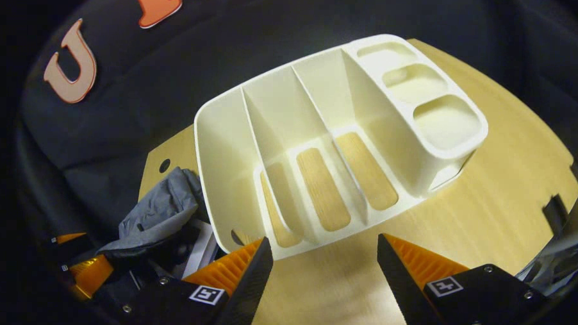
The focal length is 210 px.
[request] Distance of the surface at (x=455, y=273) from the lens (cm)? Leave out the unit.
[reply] 6.4
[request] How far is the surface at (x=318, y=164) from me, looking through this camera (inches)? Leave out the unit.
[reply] 14.4
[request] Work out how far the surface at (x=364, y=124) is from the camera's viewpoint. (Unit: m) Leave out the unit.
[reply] 0.334
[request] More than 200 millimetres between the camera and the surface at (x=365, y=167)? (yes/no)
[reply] yes
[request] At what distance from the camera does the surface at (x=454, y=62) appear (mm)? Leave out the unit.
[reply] 379
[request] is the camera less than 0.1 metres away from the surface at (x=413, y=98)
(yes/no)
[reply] no
